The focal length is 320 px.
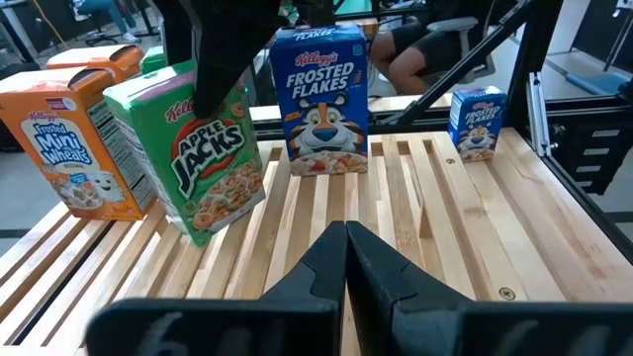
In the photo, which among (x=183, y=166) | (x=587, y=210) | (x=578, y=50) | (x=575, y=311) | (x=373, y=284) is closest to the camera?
(x=575, y=311)

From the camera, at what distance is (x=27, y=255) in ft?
0.878

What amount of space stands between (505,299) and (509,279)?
0.053 ft

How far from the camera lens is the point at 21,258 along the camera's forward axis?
26.4cm

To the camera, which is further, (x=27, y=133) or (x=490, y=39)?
(x=490, y=39)

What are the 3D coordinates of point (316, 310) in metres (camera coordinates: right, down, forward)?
(0.000, 0.014, 0.034)

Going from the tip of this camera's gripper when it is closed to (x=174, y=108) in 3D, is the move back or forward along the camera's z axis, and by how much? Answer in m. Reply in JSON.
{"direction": "forward", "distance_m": 0.086}

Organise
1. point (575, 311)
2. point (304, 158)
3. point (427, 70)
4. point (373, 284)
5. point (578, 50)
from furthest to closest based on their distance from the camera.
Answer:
point (578, 50) > point (427, 70) > point (304, 158) > point (373, 284) > point (575, 311)

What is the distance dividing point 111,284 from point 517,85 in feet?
2.259

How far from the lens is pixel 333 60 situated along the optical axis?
0.796 feet

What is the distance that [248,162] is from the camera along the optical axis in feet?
0.839

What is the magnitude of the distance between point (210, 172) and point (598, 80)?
3.518 metres

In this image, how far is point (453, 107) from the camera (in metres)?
0.537

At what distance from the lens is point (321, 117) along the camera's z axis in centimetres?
27.0

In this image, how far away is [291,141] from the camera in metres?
0.286

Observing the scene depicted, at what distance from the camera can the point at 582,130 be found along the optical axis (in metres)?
0.627

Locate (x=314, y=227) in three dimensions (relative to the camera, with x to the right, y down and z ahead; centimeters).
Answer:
(-0.4, 3.8, 25.6)

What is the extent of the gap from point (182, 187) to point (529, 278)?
397mm

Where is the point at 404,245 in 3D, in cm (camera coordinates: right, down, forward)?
(6.1, 4.7, 22.9)

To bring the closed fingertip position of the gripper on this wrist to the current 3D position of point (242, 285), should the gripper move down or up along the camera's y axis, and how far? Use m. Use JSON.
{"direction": "down", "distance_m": 0.053}

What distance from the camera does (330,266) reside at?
7.1 centimetres

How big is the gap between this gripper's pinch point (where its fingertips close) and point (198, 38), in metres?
0.146

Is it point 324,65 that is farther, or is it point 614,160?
point 614,160

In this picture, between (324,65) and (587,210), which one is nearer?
(324,65)

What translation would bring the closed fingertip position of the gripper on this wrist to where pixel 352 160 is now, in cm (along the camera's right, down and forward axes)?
(2.1, -3.7, 18.5)

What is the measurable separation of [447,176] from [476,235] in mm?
72

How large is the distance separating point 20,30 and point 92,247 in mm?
4522
